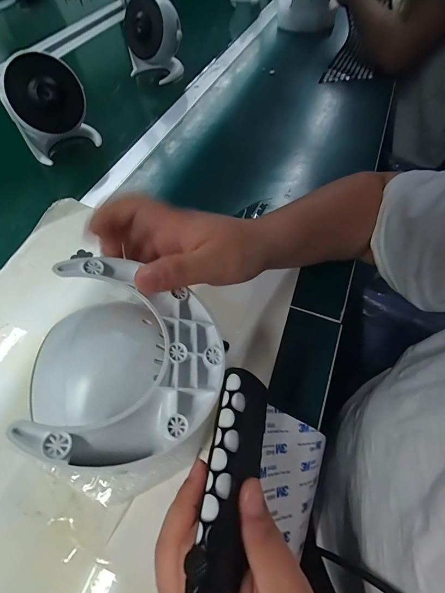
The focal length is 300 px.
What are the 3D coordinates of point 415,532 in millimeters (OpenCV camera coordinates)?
(123, 150, 202)

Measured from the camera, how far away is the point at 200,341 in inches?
8.05

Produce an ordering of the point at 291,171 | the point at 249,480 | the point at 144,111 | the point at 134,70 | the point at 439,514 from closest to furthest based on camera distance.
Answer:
the point at 249,480
the point at 439,514
the point at 291,171
the point at 134,70
the point at 144,111

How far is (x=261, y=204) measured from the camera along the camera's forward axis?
16.60 inches

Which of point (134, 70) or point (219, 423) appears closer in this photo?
point (219, 423)

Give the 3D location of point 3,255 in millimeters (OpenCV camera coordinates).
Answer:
(-293, -56, 396)

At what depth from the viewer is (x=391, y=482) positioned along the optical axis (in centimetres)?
23.2

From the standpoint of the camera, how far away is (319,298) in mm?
537

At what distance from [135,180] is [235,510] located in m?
0.435

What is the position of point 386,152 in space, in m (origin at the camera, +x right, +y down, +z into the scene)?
(0.366, -0.324, 0.683)

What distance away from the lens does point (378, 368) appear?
2.087ft

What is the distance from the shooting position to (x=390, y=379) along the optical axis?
27.8 centimetres

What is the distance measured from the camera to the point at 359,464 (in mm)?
270

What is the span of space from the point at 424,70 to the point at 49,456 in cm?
88.1

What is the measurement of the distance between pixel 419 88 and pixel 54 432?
36.50 inches

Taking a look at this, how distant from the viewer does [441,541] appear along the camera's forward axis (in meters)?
0.187

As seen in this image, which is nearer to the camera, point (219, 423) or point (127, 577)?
point (219, 423)

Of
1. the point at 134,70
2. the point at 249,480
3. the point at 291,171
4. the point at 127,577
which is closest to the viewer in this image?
the point at 249,480

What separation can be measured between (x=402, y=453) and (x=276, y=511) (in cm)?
10.2

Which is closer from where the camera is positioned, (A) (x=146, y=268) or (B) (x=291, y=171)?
(A) (x=146, y=268)

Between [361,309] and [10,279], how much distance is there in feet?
1.799

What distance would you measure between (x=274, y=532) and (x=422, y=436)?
0.132 metres

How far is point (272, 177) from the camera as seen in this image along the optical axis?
441mm
